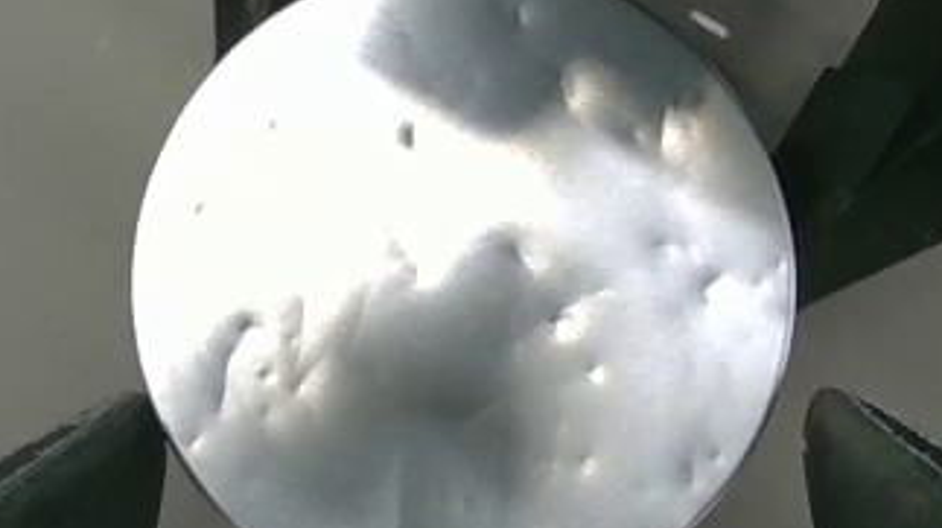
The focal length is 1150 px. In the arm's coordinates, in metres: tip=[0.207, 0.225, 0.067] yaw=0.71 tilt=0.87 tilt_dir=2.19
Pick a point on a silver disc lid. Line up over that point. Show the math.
Silver disc lid: at (468, 255)
Spot straight below the gripper: (481, 433)
Offset right in the picture ≈ -0.002 m
Offset up in the picture ≈ 0.023 m
Picture right, in the arm's axes = (cos(yaw), sin(yaw)) = (cos(0.71), sin(0.71)) = (0.758, 0.652)
Picture up, in the arm's axes = (-sin(yaw), cos(yaw)) = (-0.652, 0.758)
Move = offset right · picture right + offset up · picture up = -0.002 · (0.758, 0.652) + 0.023 · (-0.652, 0.758) = (-0.017, 0.016) m
Goal = tip + move = (0.207, 0.225) + (-0.017, 0.016) = (0.190, 0.241) m
Length of the move = √((-0.017)² + 0.016²) = 0.023 m
Already lined up (within 0.02 m)? 0.023 ≥ 0.02, so no
